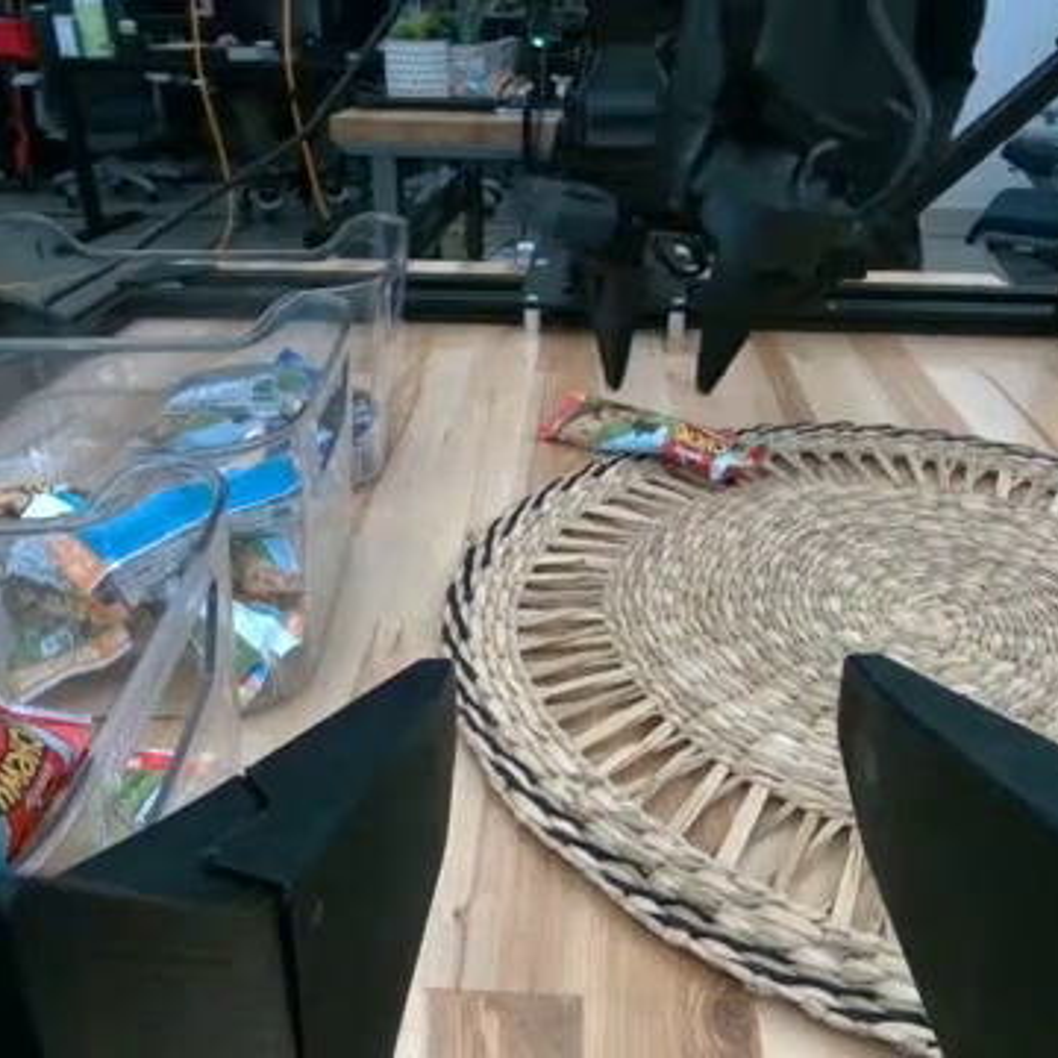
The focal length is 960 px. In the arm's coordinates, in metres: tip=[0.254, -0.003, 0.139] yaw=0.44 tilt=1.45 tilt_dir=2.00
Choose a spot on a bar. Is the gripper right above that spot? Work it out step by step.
Bar: at (648, 442)
Going straight down, the gripper lands: below the image
Gap right in the image ≈ 0.034 m
Gap up in the image ≈ 0.383 m
Image right, in the arm's axes = (cos(yaw), sin(yaw)) = (cos(0.44), sin(0.44)) = (0.905, 0.426)
Image up, in the arm's axes = (-sin(yaw), cos(yaw)) = (-0.426, 0.905)
Move = gap right · image right + gap up · image up = 0.034 · (0.905, 0.426) + 0.383 · (-0.426, 0.905) = (-0.132, 0.361) m
Goal = tip + move = (0.254, -0.003) + (-0.132, 0.361) = (0.122, 0.358) m
Length of the move = √((-0.132)² + 0.361²) = 0.384 m
Lined up (within 0.02 m)? 0.384 ≥ 0.02, so no
